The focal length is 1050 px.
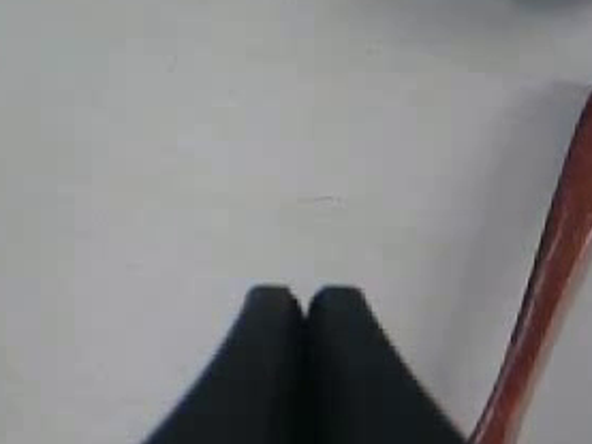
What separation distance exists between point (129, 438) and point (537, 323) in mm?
113

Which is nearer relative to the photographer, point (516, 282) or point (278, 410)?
point (278, 410)

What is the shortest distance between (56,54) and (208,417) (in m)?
0.25

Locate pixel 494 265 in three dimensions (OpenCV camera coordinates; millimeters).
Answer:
(55, 12, 294)

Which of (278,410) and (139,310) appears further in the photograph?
(139,310)

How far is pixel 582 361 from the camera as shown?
28.7cm

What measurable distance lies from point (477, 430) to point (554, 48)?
0.11 meters

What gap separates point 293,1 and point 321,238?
0.246 feet

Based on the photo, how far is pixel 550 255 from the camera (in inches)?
11.26

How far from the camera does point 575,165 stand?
292 millimetres

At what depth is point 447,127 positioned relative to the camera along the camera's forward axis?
1.001 feet

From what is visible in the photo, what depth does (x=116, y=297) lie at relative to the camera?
0.989ft

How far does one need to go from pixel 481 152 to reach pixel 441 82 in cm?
2.4

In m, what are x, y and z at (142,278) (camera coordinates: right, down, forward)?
(-0.044, 0.016, 0.302)

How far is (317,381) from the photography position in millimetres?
97

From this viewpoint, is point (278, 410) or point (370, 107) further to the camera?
point (370, 107)

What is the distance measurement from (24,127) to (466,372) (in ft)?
0.48

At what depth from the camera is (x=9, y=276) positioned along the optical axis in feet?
1.00

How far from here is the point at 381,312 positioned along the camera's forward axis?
11.58 inches

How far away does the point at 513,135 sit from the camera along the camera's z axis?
0.994ft

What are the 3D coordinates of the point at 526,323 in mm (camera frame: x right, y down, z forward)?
(61, 26, 284)
